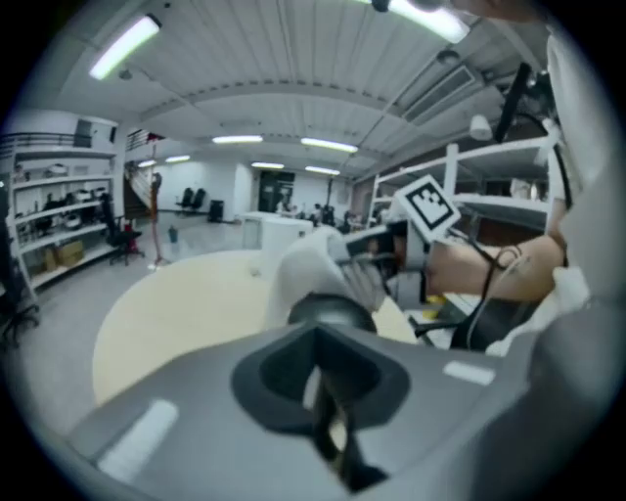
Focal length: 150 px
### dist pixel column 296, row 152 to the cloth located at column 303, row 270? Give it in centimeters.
Approx. 529 cm.

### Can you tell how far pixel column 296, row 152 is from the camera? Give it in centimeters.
Approx. 429 cm.

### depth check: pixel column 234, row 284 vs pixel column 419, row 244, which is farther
Pixel column 234, row 284.

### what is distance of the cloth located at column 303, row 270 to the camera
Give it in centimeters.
Approx. 17 cm.

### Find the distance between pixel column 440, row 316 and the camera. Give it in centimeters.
Approx. 127 cm.

